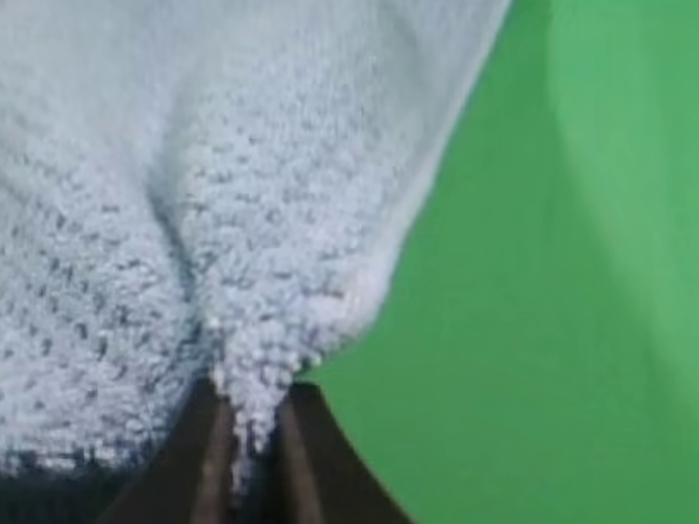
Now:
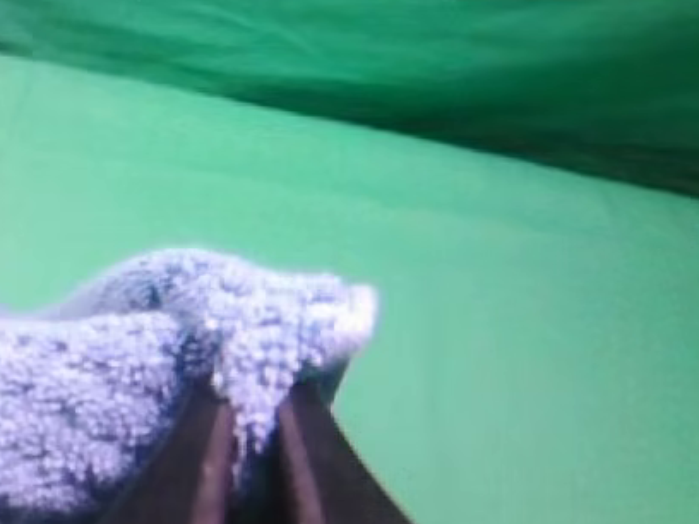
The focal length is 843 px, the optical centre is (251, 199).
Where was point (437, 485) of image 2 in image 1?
[674, 302]
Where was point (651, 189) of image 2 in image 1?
out of view
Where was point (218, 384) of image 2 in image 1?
moved
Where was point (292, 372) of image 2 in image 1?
moved
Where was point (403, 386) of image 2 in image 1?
[624, 184]
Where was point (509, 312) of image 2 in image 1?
out of view
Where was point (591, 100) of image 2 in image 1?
out of view
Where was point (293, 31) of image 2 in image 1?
out of view
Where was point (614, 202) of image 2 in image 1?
out of view
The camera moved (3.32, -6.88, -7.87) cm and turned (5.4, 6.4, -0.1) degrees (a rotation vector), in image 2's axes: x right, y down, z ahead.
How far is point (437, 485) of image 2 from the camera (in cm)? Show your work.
In image 1: (674, 302)
Lens distortion: small
Without the rotation = (674, 302) rotated by (-5.4, -6.4, 0.1) degrees = (567, 378)
Shift in x = 567 - 437 = 130 px
Pixels from centre = 567 - 251 = 316 px
Depth = (focal length * move right - pixels from centre * move ahead) / shift = (843 * 3.32 - 316 * (-7.87)) / 130 = (2798.76 - (-2486.92)) / 130 = 5285.68 / 130 = 40.7 cm
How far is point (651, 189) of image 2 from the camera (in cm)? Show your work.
In image 1: out of view, so can't triangulate
Estimated depth ~ 50.7 cm
